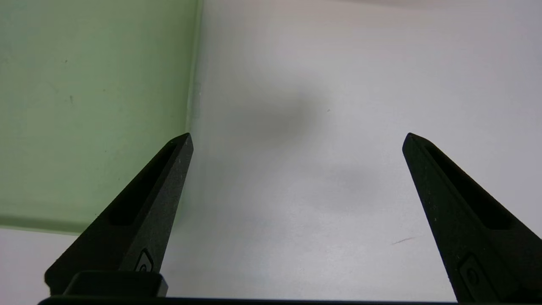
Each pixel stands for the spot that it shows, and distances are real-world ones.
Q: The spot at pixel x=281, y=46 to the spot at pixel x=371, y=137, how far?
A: about 4.6 inches
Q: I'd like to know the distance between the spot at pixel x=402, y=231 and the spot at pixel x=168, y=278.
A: about 8.4 inches
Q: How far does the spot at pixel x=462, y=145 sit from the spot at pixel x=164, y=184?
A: about 10.5 inches
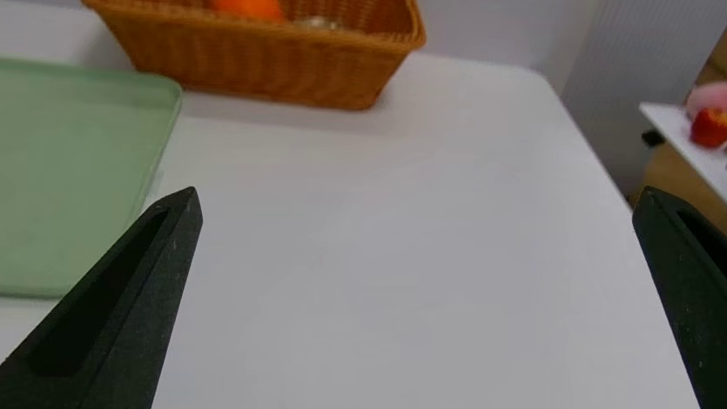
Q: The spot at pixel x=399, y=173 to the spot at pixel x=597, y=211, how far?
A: about 7.0 inches
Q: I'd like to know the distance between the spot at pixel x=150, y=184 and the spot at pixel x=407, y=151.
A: about 8.8 inches
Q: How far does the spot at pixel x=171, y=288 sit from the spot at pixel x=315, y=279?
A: about 10.2 inches
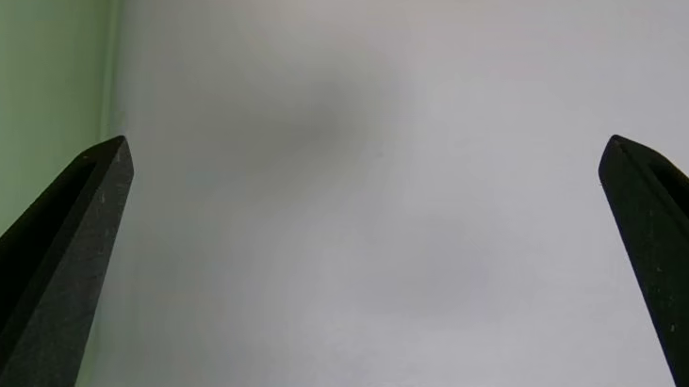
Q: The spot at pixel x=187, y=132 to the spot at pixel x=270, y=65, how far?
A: about 1.9 inches
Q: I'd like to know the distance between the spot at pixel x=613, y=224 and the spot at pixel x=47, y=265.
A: about 10.3 inches
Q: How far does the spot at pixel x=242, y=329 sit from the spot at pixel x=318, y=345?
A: about 1.3 inches
